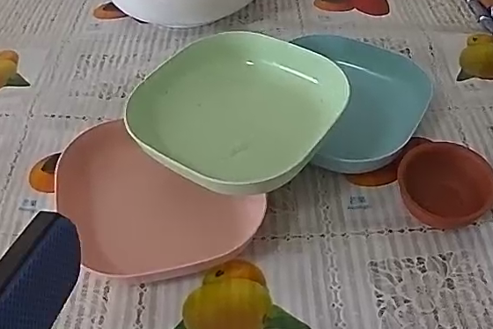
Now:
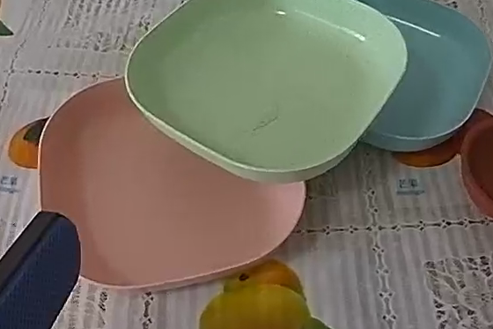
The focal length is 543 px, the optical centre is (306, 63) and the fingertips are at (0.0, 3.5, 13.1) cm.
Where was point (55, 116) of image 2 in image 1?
[66, 151]
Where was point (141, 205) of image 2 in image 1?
[137, 218]
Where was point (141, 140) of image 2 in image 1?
[138, 167]
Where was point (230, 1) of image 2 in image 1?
[209, 54]
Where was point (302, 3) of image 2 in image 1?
[267, 54]
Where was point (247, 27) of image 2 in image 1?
[223, 75]
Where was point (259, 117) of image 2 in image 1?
[231, 147]
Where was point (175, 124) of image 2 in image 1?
[165, 152]
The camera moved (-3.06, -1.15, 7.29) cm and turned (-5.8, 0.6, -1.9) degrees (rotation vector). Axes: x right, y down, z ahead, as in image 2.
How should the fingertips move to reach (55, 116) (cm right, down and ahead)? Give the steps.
In image 1: (66, 151)
Lens distortion: too large to triangulate
Depth ≈ 29.6 cm
Right of the camera ≈ -14.9 cm
Down from the camera ≈ 3.1 cm
Offset = (right, down, depth) - fingertips = (-14.9, 3.1, 29.6) - (0.0, 3.5, 13.1) = (-14.9, -0.4, 16.5) cm
Would the fingertips close on that exact spot? no
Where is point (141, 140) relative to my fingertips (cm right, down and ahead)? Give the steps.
In image 1: (138, 167)
Lens distortion: too large to triangulate
Depth ≈ 31.1 cm
Right of the camera ≈ -9.8 cm
Down from the camera ≈ 4.6 cm
Offset = (right, down, depth) - fingertips = (-9.8, 4.6, 31.1) - (0.0, 3.5, 13.1) = (-9.8, 1.1, 18.0) cm
Would the fingertips close on that exact spot? no
